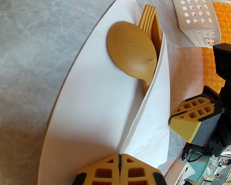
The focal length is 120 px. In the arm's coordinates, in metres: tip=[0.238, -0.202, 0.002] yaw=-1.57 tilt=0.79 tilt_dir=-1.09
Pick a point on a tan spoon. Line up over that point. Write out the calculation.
Tan spoon: at (132, 54)
Going straight down, the gripper lands at: (109, 152)
Gap right in the picture ~ 0.003 m
Gap up in the picture ~ 0.074 m
Picture right, in the arm's axes = (cos(yaw), sin(yaw)) = (cos(-1.57), sin(-1.57)) = (0.001, -1.000)
Picture up, in the arm's axes = (-sin(yaw), cos(yaw)) = (1.000, 0.001)
Move = gap right * picture right + gap up * picture up = 0.003 * (0.001, -1.000) + 0.074 * (1.000, 0.001) = (0.074, -0.003) m
New position = tip + move = (0.238, -0.202) + (0.074, -0.003) = (0.312, -0.205) m
Distance to move = sqrt(0.074**2 + (-0.003)**2) = 0.074 m
Already lined up (within 0.02 m)? 0.074 >= 0.02, so no
